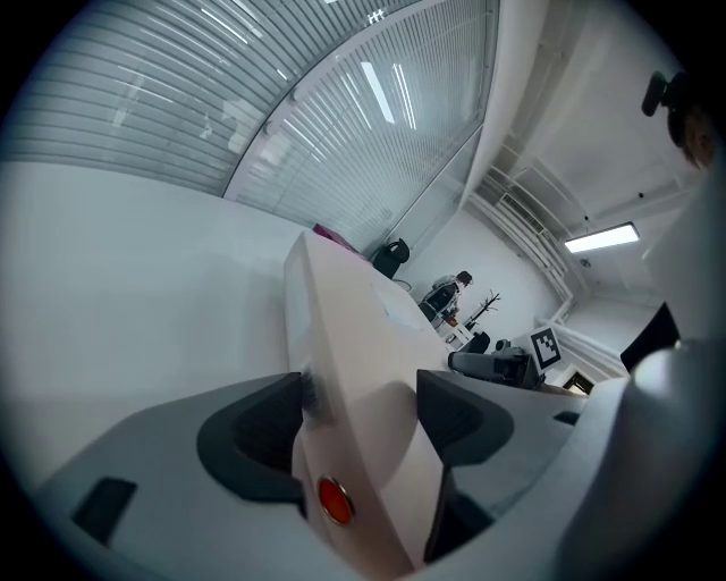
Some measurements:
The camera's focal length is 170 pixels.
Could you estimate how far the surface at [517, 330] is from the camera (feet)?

9.2 feet.

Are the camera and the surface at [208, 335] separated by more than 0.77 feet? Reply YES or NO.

NO.

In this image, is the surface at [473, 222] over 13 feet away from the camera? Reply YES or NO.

NO.

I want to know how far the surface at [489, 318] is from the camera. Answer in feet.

9.8 feet.

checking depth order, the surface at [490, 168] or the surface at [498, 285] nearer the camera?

The surface at [490, 168].

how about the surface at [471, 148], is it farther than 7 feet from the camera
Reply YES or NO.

NO.

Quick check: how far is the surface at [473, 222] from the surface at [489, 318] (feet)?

6.4 feet.

